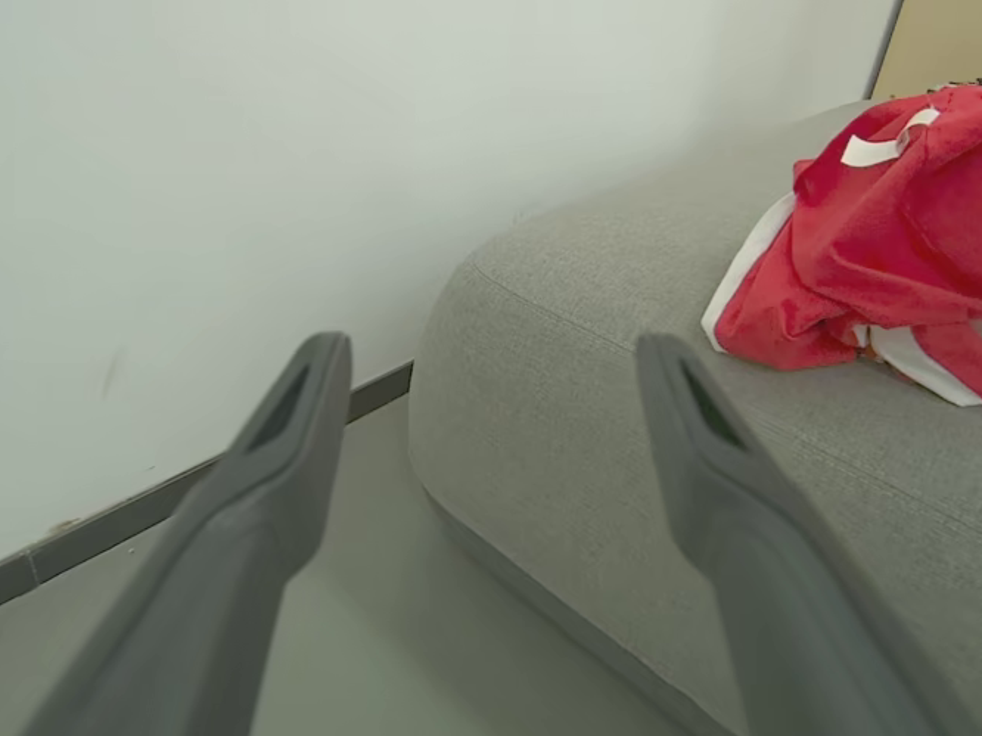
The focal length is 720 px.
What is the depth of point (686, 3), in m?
1.141
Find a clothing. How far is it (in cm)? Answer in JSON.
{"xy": [904, 266], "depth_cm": 41.3}
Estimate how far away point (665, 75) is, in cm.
118.1
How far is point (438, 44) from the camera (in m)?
0.791
